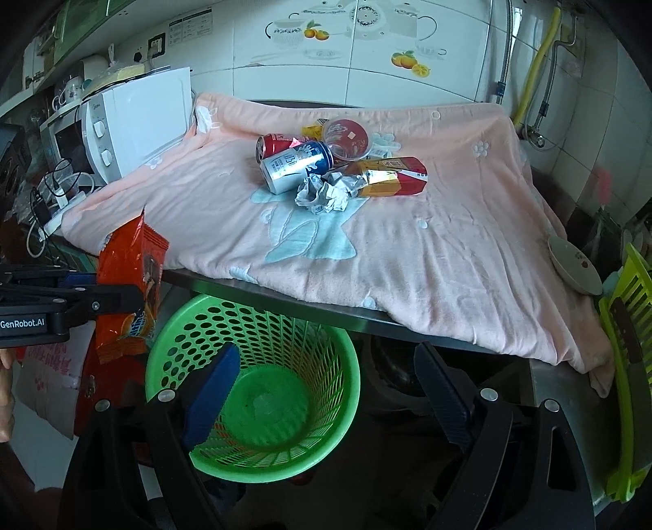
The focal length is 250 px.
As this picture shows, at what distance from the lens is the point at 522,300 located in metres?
0.28

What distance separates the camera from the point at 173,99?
0.43 meters

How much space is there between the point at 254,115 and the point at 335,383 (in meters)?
0.65

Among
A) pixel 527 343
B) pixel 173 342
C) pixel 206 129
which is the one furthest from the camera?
pixel 206 129

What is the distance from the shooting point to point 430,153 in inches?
20.63

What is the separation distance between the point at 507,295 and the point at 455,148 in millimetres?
395

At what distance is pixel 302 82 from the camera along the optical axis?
1.671 feet

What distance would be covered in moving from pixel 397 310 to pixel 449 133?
48.3cm

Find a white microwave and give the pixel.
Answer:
(135, 122)

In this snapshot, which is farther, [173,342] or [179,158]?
[179,158]

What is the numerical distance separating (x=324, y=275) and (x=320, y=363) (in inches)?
7.11

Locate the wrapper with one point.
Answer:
(124, 256)

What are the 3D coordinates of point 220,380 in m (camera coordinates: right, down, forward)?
(-0.043, 0.042, 0.089)

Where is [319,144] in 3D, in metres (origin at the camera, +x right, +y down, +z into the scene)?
(-0.010, -0.218, 0.372)

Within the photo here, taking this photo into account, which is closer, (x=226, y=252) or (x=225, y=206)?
(x=226, y=252)

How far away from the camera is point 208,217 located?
34.9cm

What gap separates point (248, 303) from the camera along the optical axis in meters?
0.29

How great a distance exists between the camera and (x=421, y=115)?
48.0 cm

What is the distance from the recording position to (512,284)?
1.004ft
